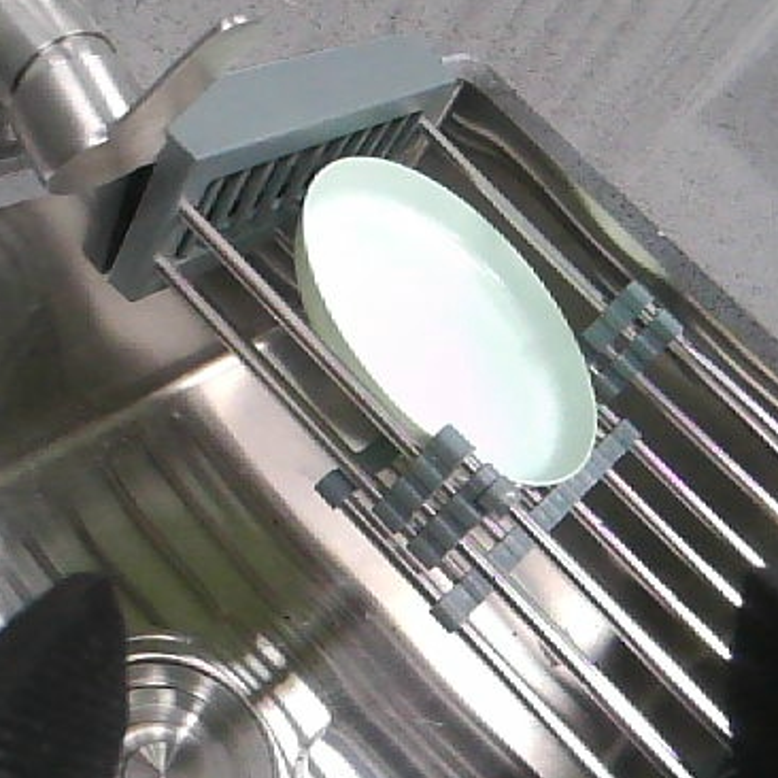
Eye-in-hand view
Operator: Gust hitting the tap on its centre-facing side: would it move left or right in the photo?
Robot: left
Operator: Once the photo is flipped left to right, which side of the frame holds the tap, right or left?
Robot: right
